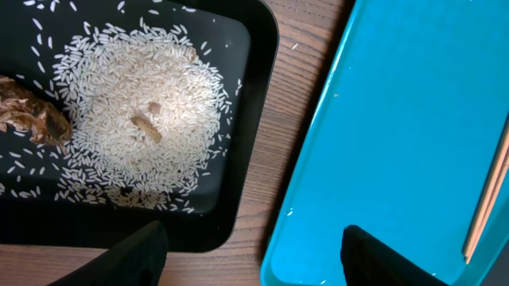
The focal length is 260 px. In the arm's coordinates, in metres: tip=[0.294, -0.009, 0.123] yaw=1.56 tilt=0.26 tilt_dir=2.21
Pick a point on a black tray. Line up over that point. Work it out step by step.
Black tray: pixel (243, 127)
Spot straight below the gripper: (222, 138)
Error right in the image ~ 0.017 m
Error up in the image ~ 0.011 m
Image right, in the arm's axes = (cos(yaw), sin(yaw)) = (cos(1.56), sin(1.56)) = (0.011, 1.000)
Image up, in the arm's axes = (-sin(yaw), cos(yaw)) = (-1.000, 0.011)
Move = error right * image right + error up * image up = 0.017 * (0.011, 1.000) + 0.011 * (-1.000, 0.011) = (-0.011, 0.017) m
Goal = tip + move = (0.294, -0.009) + (-0.011, 0.017) = (0.283, 0.008) m
Distance to move = sqrt((-0.011)**2 + 0.017**2) = 0.02025 m
Already lined up (within 0.02 m)? 0.02025 >= 0.02, so no
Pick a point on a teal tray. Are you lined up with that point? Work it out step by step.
Teal tray: pixel (398, 119)
Spot straight below the gripper: (222, 138)
Error right in the image ~ 0.171 m
Error up in the image ~ 0.010 m
Image right, in the arm's axes = (cos(yaw), sin(yaw)) = (cos(1.56), sin(1.56)) = (0.011, 1.000)
Image up, in the arm's axes = (-sin(yaw), cos(yaw)) = (-1.000, 0.011)
Move = error right * image right + error up * image up = 0.171 * (0.011, 1.000) + 0.010 * (-1.000, 0.011) = (-0.008, 0.171) m
Goal = tip + move = (0.294, -0.009) + (-0.008, 0.171) = (0.286, 0.162) m
Distance to move = sqrt((-0.008)**2 + 0.171**2) = 0.171 m
Lined up (within 0.02 m)? 0.171 >= 0.02, so no
